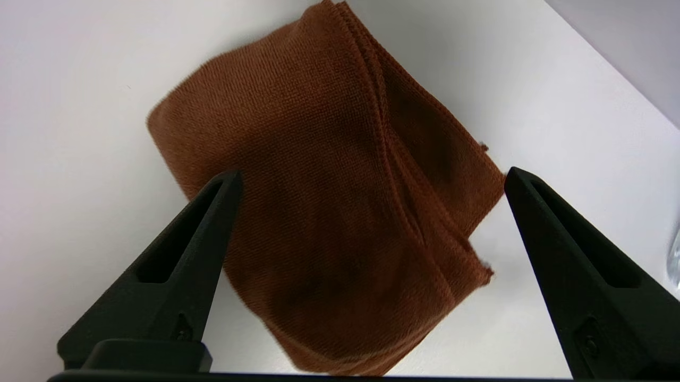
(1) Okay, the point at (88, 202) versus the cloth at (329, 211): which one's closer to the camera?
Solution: cloth at (329, 211)
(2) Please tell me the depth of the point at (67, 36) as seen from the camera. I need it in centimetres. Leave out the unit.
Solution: 17.2
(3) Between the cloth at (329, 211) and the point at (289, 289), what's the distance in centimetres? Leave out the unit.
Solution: 4.0
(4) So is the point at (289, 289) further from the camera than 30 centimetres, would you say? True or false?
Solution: False.
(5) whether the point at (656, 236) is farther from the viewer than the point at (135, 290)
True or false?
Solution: True.
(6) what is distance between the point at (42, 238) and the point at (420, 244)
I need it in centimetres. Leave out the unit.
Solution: 19.0
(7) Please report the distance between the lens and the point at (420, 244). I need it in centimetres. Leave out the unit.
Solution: 15.5
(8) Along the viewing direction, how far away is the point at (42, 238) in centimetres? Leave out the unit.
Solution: 17.5
